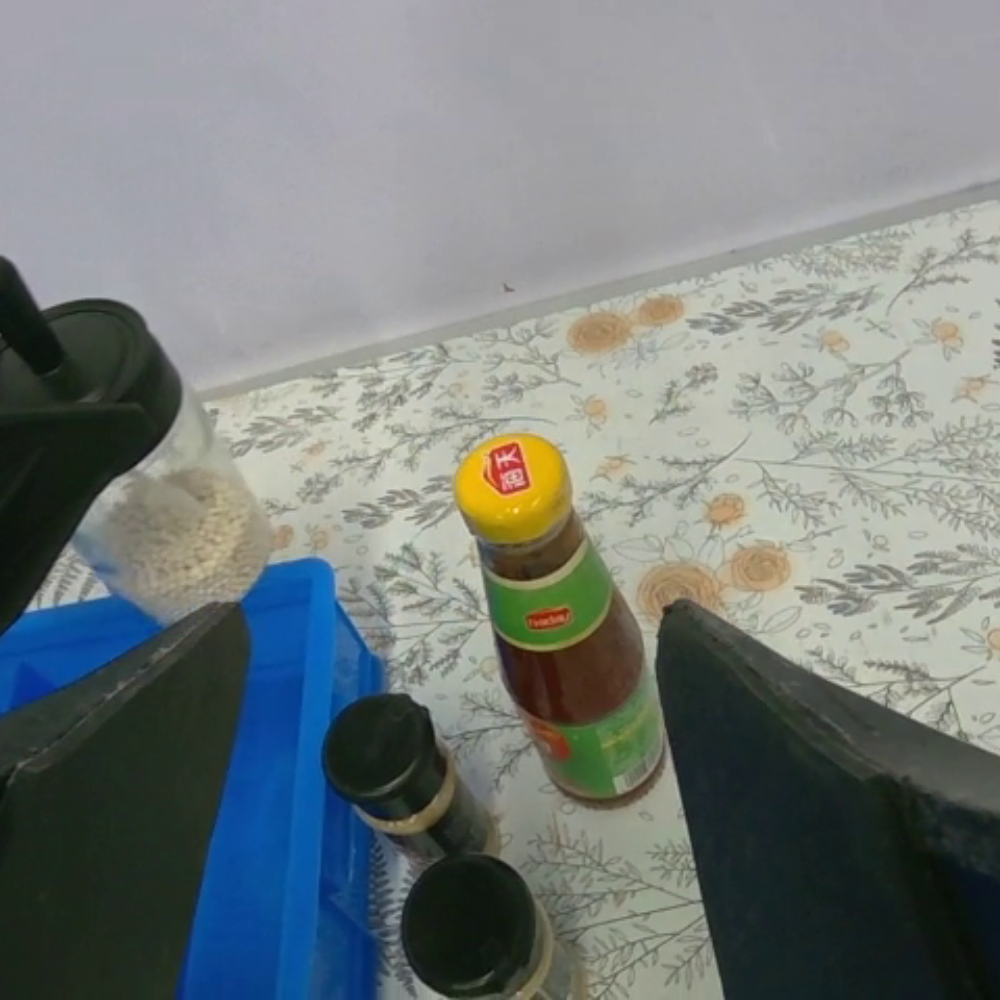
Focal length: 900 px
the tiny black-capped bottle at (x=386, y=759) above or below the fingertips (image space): Below.
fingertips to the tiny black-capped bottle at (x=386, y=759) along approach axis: 49 mm.
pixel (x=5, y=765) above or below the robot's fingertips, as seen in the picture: Below.
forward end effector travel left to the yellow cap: 86 mm.
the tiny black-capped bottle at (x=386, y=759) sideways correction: Left by 22 mm.
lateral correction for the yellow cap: Right by 18 mm.
